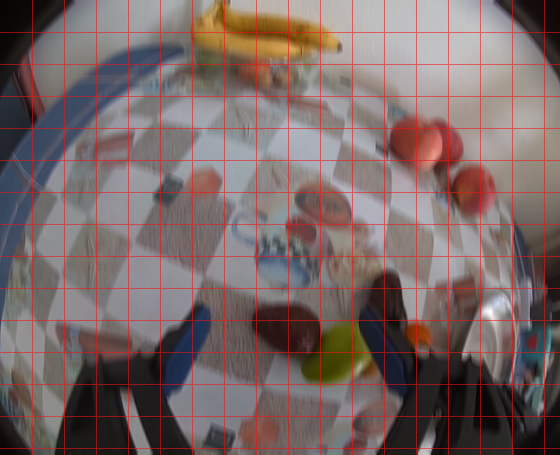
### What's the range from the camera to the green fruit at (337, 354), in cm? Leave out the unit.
12.1

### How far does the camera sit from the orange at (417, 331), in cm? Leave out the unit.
14.3

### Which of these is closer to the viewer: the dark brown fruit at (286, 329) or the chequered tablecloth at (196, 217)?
dark brown fruit

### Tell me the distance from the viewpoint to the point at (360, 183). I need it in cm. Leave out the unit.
20.3

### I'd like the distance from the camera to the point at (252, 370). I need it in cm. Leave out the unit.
13.4

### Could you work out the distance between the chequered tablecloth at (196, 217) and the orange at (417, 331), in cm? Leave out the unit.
20.4

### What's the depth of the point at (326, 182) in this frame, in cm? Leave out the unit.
19.5

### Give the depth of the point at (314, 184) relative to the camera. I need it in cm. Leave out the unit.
19.2

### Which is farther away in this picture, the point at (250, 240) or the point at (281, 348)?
point at (250, 240)

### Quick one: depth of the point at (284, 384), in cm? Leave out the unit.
13.5

